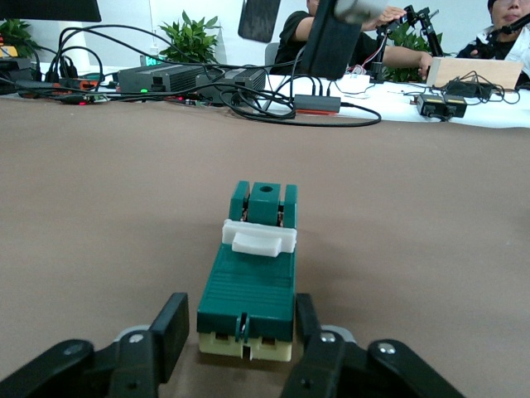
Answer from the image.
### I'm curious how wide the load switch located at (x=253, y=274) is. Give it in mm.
approx. 43 millimetres

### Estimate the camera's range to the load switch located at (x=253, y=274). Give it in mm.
approx. 162 millimetres

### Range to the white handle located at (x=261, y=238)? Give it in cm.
approx. 16.3 centimetres

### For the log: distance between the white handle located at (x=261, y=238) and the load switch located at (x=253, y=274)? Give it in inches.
approx. 0.7 inches

